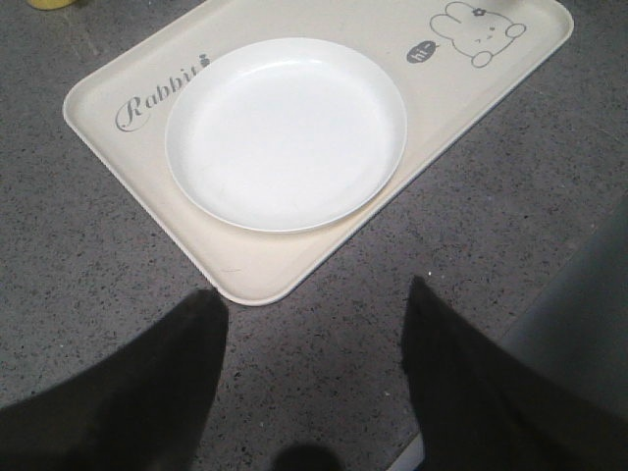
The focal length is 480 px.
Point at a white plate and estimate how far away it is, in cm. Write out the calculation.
Position in the image: (287, 132)
Opposite edges: (166, 134), (405, 134)
Apparent size = 405 - 166 = 239 px
Actual size: about 18.3 cm
Depth = focal length * actual size / apparent size = 480 * 18.3 / 239 = 36.8 cm
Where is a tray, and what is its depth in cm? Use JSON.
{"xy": [454, 56], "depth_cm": 41.5}
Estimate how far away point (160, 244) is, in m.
0.349
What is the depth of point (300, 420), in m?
0.286
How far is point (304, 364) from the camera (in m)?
0.301
